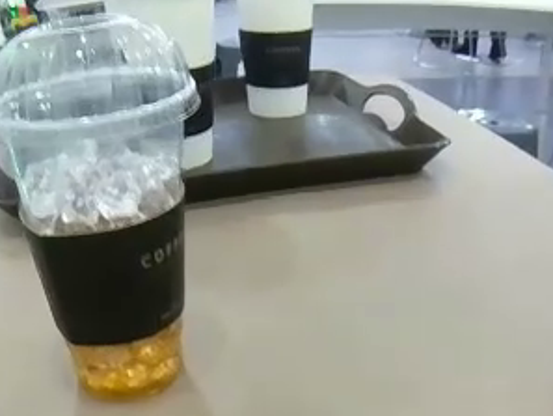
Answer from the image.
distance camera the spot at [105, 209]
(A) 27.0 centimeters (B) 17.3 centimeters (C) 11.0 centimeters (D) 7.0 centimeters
(A) 27.0 centimeters
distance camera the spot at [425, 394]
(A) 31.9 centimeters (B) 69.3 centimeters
(A) 31.9 centimeters
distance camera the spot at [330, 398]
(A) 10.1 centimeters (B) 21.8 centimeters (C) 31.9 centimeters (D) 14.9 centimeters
(C) 31.9 centimeters
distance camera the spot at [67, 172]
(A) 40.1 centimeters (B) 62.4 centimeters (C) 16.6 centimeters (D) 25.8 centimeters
(D) 25.8 centimeters
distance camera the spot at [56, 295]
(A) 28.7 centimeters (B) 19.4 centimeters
(A) 28.7 centimeters
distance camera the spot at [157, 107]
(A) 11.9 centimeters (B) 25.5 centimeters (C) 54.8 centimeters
(B) 25.5 centimeters
